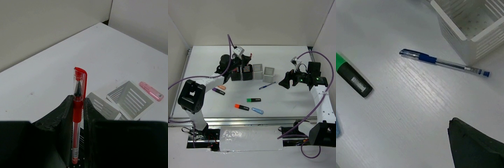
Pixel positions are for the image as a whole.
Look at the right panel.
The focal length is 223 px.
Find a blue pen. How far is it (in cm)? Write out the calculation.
Position in the image: (443, 62)
Endpoints: (400, 51), (489, 75)
Size in the image = sqrt((489 - 400)^2 + (75 - 51)^2) = 92 px
Real size ≈ 15.0 cm
Depth = focal length * real size / size in the image = 223 * 15.0 / 92 = 36.4 cm
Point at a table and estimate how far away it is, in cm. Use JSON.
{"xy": [386, 123], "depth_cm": 37.4}
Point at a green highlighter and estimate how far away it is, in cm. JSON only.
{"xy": [350, 75], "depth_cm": 39.7}
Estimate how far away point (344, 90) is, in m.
0.411
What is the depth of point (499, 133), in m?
0.317
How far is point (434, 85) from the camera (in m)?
0.360
